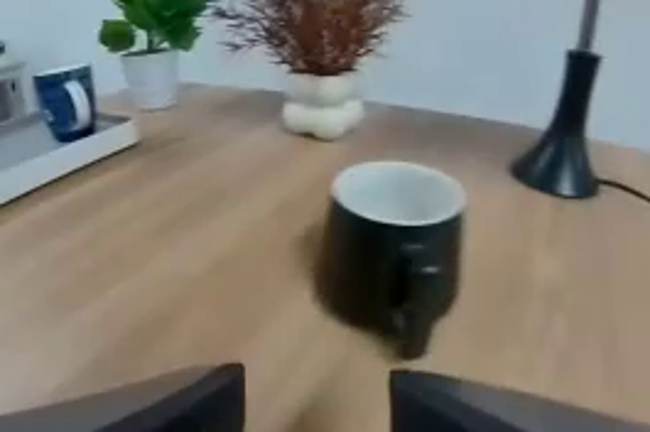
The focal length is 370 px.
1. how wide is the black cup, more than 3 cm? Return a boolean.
True
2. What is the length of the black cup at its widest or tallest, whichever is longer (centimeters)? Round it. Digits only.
10
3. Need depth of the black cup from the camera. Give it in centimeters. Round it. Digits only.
17
